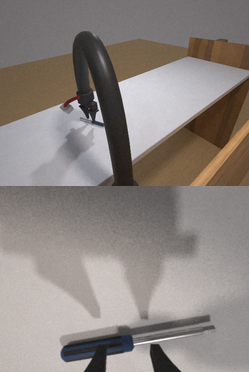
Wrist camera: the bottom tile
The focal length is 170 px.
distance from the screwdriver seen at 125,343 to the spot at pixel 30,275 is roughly 10.3 centimeters
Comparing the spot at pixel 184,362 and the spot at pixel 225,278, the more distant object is the spot at pixel 184,362.
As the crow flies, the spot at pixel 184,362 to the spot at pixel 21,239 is 19.1 centimeters.
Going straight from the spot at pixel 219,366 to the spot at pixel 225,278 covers 9.5 centimeters.
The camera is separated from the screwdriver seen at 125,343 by 15.3 centimeters.
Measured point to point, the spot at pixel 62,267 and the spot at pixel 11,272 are 4.5 centimeters apart.
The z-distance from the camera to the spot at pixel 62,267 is 14.5 centimeters.
